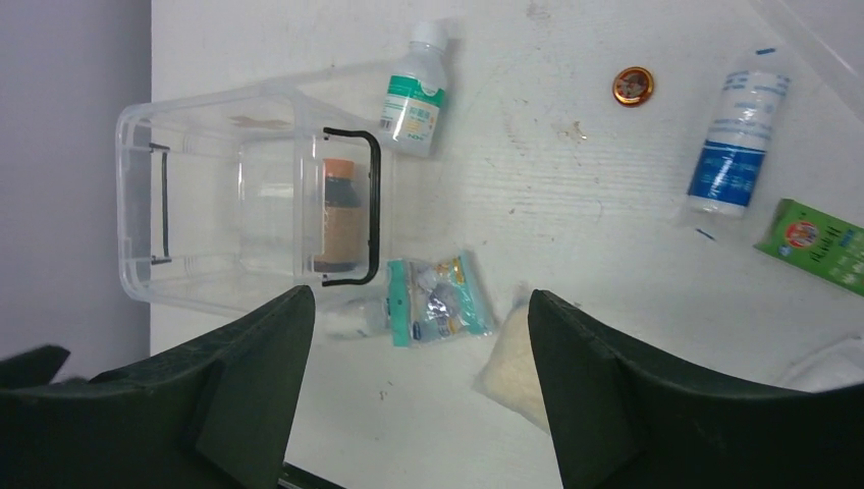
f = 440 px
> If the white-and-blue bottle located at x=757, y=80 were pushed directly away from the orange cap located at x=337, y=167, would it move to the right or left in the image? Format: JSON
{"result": "right"}
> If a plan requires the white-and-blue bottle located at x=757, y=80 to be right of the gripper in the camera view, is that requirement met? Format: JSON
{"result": "yes"}
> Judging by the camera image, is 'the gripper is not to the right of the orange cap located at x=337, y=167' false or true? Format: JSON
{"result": "false"}
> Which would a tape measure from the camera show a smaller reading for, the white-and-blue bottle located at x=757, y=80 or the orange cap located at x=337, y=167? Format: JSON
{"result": "the white-and-blue bottle"}
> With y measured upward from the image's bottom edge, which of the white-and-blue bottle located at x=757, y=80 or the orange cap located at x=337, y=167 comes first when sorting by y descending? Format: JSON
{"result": "the white-and-blue bottle"}
